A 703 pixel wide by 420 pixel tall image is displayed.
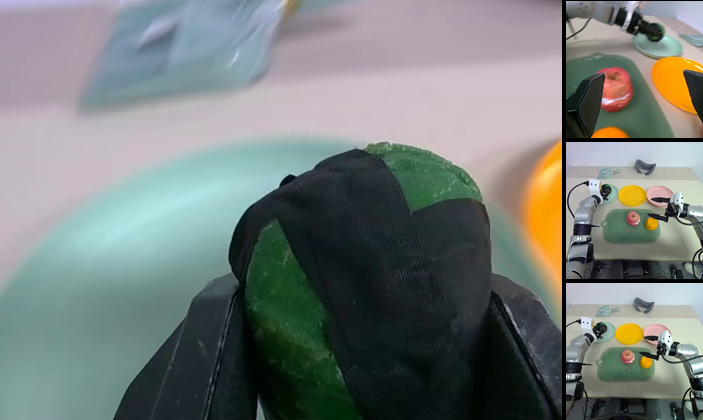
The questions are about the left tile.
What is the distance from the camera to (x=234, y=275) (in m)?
0.087

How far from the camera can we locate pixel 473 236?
0.074 meters

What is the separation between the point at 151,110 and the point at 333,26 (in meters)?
0.164

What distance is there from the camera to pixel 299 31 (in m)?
0.377

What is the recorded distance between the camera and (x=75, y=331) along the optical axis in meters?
0.181

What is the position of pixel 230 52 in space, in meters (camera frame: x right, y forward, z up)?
(-0.034, 0.332, 0.106)

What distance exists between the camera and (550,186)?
217 millimetres

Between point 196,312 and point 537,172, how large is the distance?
0.197 metres

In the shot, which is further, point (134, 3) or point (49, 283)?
point (134, 3)

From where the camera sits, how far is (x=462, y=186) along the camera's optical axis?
79 mm

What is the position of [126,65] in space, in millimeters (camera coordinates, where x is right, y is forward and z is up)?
(-107, 344, 101)

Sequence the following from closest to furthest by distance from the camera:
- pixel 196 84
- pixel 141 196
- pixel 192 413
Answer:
pixel 192 413 → pixel 141 196 → pixel 196 84

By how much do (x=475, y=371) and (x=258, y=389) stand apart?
37 millimetres

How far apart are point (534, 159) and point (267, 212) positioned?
20.8cm

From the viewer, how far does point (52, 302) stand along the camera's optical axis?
0.188 metres

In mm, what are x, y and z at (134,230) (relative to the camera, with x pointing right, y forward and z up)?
(-65, 219, -9)

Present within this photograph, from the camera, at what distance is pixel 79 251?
0.207 metres

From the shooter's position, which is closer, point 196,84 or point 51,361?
point 51,361

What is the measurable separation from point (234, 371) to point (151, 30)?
358 millimetres

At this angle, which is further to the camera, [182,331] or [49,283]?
[49,283]

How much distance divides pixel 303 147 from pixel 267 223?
162mm

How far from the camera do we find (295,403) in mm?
74

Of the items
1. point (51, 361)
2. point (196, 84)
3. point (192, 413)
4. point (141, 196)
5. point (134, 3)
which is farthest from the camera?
point (134, 3)
